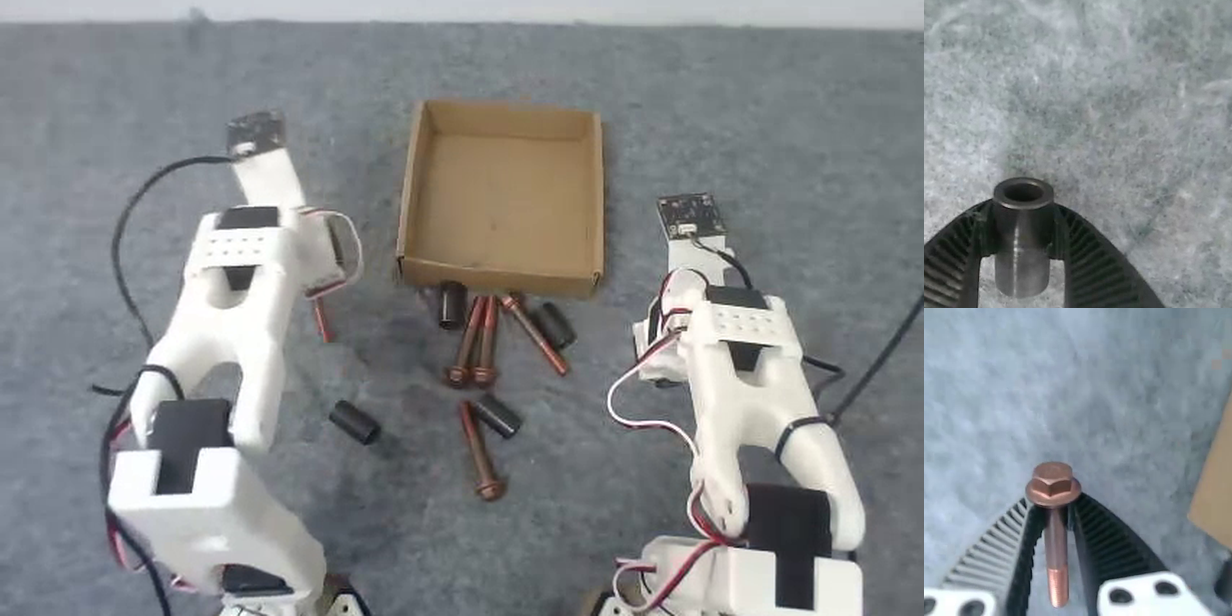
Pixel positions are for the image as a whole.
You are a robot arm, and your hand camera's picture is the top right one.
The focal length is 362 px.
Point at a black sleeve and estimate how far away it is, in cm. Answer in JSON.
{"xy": [1021, 255], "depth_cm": 11.2}
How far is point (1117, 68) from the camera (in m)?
0.12
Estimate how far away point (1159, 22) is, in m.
0.12
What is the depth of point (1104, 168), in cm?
13.1
